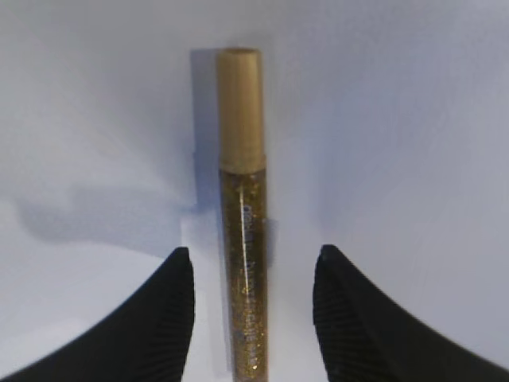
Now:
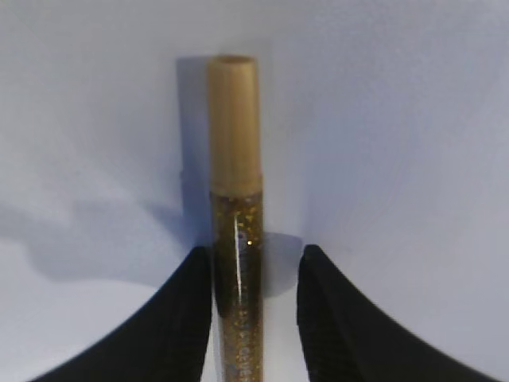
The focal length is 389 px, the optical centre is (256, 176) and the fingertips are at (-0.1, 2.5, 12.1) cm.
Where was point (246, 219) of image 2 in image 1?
[251, 194]
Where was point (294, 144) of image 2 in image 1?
[297, 129]
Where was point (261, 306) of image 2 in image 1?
[265, 275]
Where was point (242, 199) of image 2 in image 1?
[248, 175]
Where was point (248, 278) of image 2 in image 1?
[253, 249]
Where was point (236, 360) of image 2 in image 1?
[243, 326]
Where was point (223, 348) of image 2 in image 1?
[231, 316]
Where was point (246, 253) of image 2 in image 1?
[251, 224]
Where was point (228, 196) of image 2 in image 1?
[235, 172]
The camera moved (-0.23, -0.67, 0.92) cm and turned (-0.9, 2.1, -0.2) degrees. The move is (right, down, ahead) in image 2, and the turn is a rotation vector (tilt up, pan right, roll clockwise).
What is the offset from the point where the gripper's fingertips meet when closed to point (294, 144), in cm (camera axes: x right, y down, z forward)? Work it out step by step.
Same point in image 1: (297, 129)
Lens distortion: small
With the camera's turn undone = (297, 129) rotated by (0.9, -2.1, 0.2) degrees = (283, 123)
Shift in y = 123 − 144 = -21 px
Pixels from centre = 123 − 176 = -53 px
Depth = (focal length × move down − pixels from centre × move ahead) ÷ shift = (389 × (-0.67) − (-53) × 0.92) ÷ (-21) = (-260.63 − (-48.76)) ÷ (-21) = -211.87 ÷ (-21) = 10.1 cm
Right of the camera = (x − centre x) × depth ÷ focal length = (294 − 256) × 10.1 ÷ 389 = 1.0 cm
Down from the camera = (y − centre y) × depth ÷ focal length = (144 − 176) × 10.1 ÷ 389 = -0.8 cm
From the fingertips = (right, down, depth) − fingertips = (1.0, -0.8, 10.1) − (-0.1, 2.5, 12.1) = (1.1, -3.3, -2.0) cm
If I closed now, would that point be between the fingertips? no
